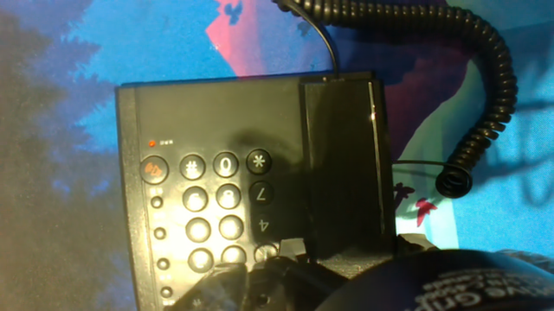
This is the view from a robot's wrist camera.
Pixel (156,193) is 0.032 m above the work surface.
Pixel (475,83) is 0.000 m above the work surface.
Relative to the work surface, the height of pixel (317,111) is 0.025 m.
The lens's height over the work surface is 0.234 m.
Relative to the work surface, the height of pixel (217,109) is 0.019 m.
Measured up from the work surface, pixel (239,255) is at 0.040 m.
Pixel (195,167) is 0.029 m above the work surface.
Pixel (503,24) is 0.000 m above the work surface.
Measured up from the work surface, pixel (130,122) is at 0.020 m.
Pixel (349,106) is 0.025 m above the work surface.
